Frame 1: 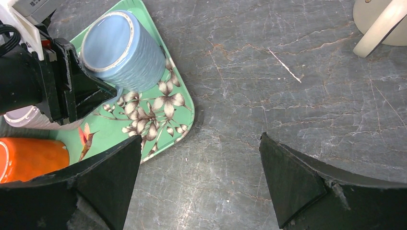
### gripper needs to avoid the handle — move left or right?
left

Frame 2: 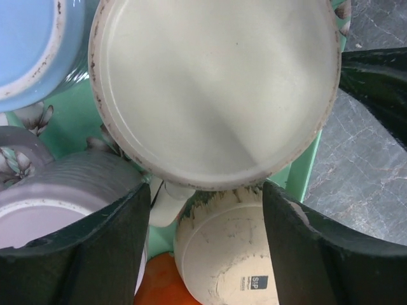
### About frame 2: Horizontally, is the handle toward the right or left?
left

